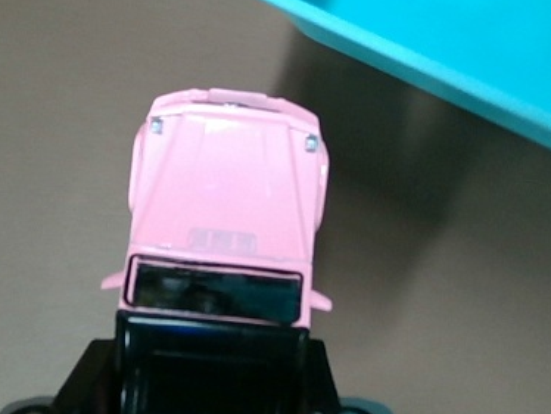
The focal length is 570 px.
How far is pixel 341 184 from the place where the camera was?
0.260 metres

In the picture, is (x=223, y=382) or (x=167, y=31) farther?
(x=167, y=31)

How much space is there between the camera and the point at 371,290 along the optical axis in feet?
0.870

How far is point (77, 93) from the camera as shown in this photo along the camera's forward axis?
266 millimetres

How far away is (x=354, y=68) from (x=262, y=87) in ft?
0.137

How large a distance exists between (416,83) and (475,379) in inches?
5.34

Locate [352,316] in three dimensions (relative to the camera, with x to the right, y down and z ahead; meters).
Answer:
(0.035, 0.049, 0.267)

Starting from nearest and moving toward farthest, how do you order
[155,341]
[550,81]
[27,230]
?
[155,341]
[550,81]
[27,230]

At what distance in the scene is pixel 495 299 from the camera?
26.1 cm

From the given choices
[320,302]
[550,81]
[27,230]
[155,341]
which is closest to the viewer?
[155,341]

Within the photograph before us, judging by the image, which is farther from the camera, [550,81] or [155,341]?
[550,81]

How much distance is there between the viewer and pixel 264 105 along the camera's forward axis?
0.151 m

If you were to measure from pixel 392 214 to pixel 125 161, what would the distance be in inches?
4.97

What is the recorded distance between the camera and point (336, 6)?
25.1 centimetres

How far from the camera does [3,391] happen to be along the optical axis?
0.287 m

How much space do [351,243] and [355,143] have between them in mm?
45

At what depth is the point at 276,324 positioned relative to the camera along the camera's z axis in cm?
13.8

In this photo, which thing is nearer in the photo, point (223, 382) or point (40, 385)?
point (223, 382)

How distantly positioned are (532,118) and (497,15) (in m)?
0.101

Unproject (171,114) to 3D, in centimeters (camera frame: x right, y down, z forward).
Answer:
(-2.7, -2.4, 14.3)

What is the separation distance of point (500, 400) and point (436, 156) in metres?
0.113

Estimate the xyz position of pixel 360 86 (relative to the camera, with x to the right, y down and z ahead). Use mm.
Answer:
(38, -54, 254)

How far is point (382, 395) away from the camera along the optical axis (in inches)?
10.65
